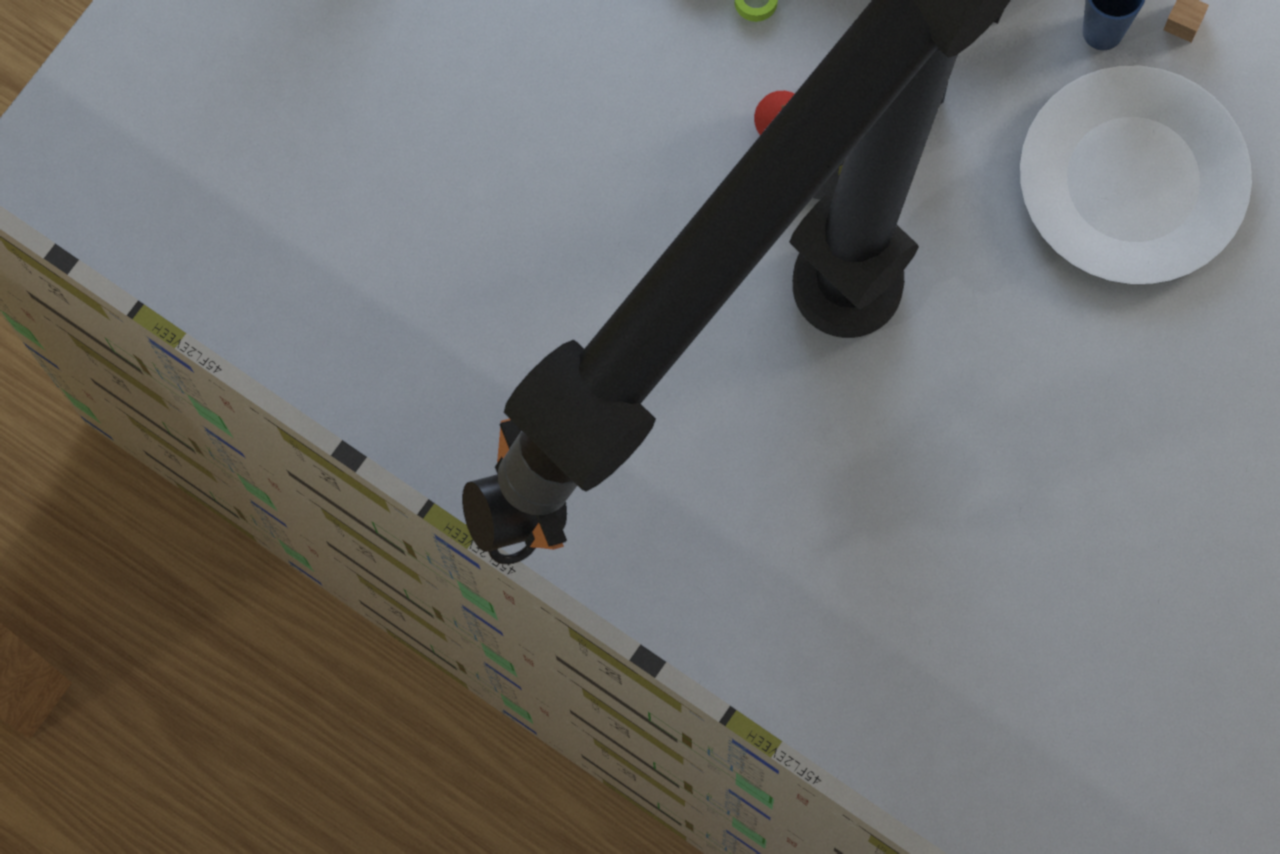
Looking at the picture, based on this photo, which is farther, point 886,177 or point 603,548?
point 603,548

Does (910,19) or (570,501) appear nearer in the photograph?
(910,19)

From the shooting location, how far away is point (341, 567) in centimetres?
382.1

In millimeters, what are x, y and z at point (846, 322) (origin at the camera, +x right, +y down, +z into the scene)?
(223, -113, 3253)

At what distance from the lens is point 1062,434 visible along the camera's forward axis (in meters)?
3.25

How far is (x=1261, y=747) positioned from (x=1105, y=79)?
0.76 metres

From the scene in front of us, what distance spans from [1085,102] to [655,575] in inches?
28.10

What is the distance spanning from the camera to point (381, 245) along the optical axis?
332.2cm

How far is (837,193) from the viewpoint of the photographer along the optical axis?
9.920 ft

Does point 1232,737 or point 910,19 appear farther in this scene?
point 1232,737

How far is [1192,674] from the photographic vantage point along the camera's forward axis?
318.4 cm

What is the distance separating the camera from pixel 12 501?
423.2 cm

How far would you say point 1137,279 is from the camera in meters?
3.27

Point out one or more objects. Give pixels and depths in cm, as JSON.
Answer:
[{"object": "block", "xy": [1186, 18], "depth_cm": 333.4}]

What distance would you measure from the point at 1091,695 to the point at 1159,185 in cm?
57.5

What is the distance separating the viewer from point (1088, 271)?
327.6cm

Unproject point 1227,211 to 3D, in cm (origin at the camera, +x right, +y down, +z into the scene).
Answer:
(64.4, -23.6, 329.6)

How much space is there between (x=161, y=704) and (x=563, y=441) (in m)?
1.66
